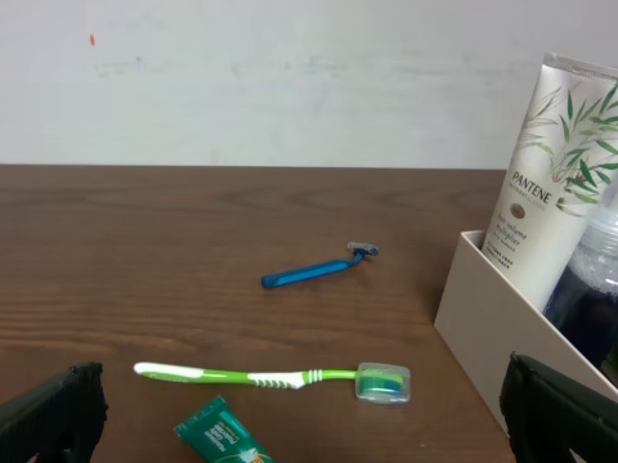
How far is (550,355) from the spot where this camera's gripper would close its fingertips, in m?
0.189

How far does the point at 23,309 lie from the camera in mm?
340

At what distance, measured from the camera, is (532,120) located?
24.4 cm

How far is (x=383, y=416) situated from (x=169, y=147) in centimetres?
46.4

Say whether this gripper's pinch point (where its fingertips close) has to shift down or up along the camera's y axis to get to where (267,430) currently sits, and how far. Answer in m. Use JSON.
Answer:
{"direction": "down", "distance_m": 0.092}

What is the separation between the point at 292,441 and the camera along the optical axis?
25.7 centimetres

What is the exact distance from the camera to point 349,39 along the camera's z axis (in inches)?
20.93

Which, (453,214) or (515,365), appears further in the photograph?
(453,214)

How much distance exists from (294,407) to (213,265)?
17.5cm

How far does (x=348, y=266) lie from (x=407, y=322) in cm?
8.4

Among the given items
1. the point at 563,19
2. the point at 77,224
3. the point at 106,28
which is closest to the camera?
the point at 77,224

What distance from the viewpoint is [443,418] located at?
27.8 centimetres

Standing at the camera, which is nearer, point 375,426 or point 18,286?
point 375,426

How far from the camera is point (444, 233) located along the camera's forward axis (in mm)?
483

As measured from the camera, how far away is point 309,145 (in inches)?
23.75

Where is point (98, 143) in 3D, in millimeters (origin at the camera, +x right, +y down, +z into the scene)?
(-295, -124, 574)

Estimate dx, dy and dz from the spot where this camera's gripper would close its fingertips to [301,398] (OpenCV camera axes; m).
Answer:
(-0.001, 0.080, 0.190)

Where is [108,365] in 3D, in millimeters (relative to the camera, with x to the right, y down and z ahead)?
(-145, 98, 297)

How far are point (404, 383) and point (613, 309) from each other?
13.6 centimetres

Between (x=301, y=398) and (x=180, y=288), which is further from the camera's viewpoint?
(x=180, y=288)

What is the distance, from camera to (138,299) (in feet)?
1.178

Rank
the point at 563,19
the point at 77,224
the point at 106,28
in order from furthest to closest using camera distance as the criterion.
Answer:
the point at 563,19 → the point at 106,28 → the point at 77,224

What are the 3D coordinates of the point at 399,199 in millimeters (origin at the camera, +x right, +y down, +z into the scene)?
(117, -41, 547)

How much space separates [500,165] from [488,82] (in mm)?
132

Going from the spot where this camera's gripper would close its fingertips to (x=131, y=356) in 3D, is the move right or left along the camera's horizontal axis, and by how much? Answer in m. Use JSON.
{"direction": "left", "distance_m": 0.128}

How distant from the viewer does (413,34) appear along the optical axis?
0.535 m
